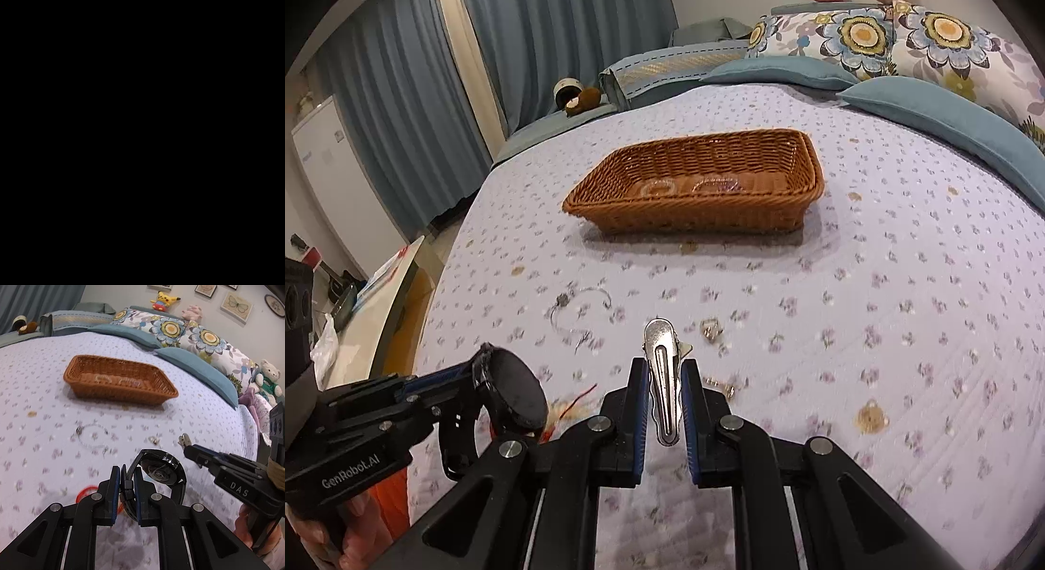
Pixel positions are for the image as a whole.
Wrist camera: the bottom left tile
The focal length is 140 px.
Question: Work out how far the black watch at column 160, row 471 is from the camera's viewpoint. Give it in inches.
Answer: 5.0

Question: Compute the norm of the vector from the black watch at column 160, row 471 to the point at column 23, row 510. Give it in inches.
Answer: 7.0

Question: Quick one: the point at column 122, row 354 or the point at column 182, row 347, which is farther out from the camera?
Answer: point at column 182, row 347

